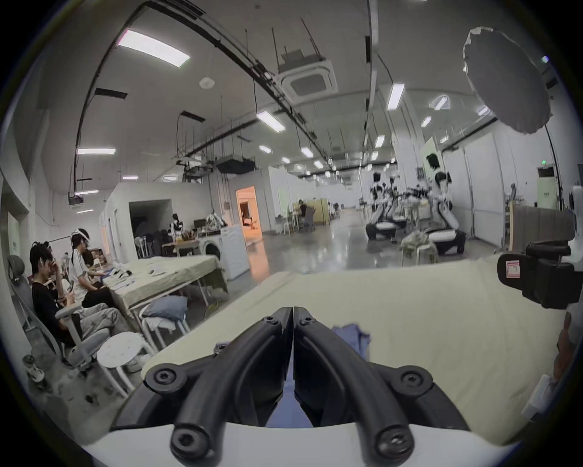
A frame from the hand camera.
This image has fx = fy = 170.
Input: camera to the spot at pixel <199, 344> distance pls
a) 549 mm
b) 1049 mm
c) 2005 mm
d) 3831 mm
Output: a
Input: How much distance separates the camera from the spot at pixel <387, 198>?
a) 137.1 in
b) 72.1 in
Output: a
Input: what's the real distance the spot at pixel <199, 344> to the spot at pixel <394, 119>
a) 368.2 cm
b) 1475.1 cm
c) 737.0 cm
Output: c
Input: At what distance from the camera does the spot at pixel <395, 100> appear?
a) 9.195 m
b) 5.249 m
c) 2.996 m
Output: c
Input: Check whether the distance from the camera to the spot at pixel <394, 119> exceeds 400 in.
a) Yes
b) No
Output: b
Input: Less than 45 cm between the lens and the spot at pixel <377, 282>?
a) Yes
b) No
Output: b
